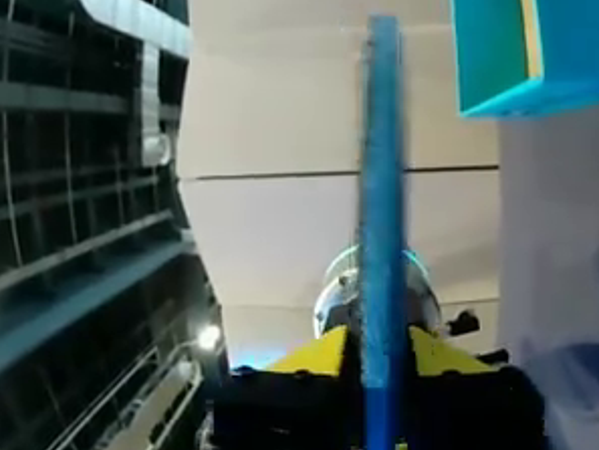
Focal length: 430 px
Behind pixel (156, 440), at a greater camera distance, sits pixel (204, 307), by 103 cm.
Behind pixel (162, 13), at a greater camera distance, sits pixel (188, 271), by 128 cm.
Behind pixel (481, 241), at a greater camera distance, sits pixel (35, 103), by 217 cm.
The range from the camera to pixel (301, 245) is 193 cm.
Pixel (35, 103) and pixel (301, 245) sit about 382 cm from each other.
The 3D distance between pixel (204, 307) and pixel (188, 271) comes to 63 cm.
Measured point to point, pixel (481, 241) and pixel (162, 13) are 537 cm apart.
